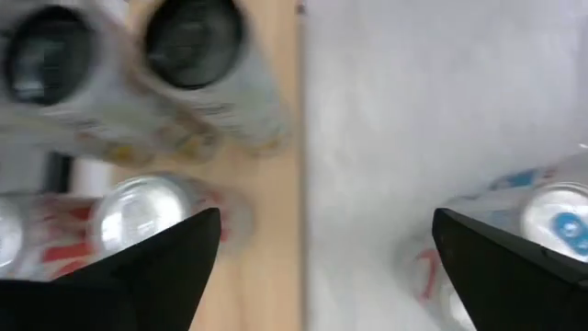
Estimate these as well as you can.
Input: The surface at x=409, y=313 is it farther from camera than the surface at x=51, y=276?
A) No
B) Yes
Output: B
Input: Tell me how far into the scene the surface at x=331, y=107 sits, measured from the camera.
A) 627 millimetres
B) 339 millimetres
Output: B
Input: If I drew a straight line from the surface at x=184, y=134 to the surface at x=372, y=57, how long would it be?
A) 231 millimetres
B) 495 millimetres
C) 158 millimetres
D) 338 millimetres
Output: A
